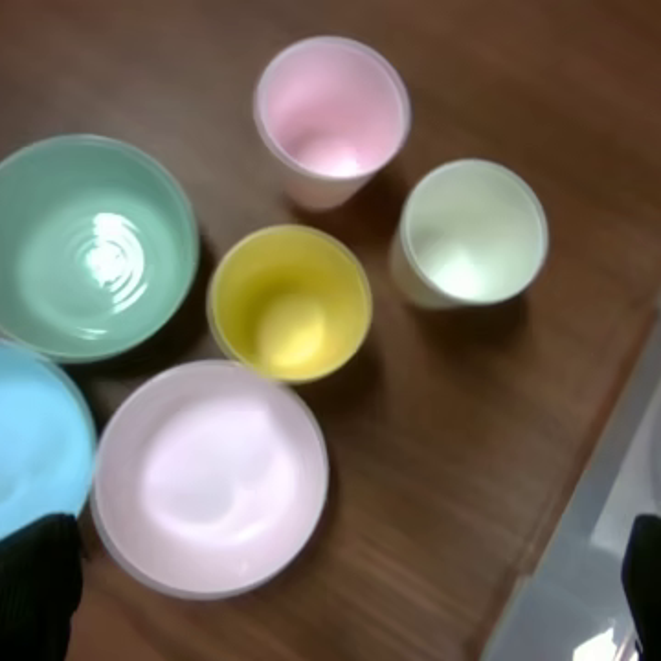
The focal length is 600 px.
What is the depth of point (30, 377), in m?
0.338
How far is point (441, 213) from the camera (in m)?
0.372
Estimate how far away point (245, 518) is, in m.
0.354
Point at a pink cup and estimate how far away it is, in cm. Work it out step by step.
Position in the image: (329, 94)
Edges: (273, 59), (376, 169)
Size in the image = √((376 - 273)² + (169 - 59)²) = 151 px
Real size ≈ 8.8 cm
Distance from the camera = focal length · real size / size in the image = 600 · 8.8 / 151 = 35.0 cm
